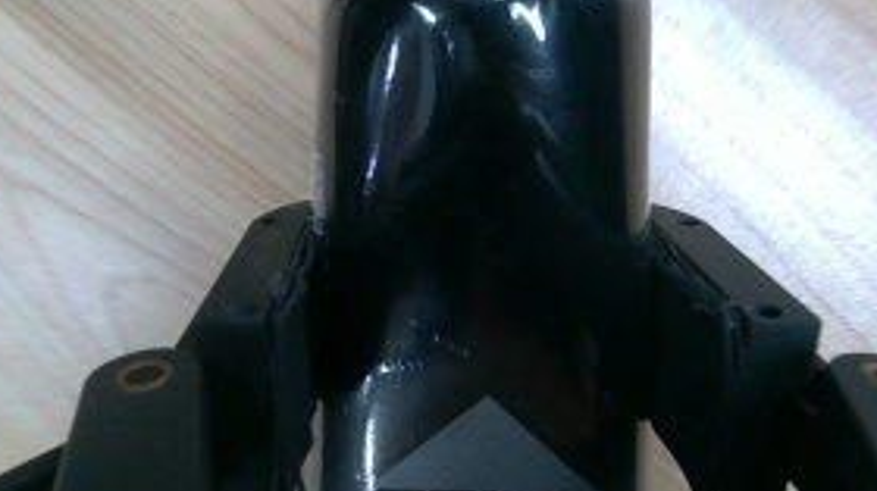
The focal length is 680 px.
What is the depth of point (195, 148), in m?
0.13
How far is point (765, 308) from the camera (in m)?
0.07
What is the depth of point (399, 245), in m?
0.08
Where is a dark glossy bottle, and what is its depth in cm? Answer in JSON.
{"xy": [483, 364], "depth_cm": 7.5}
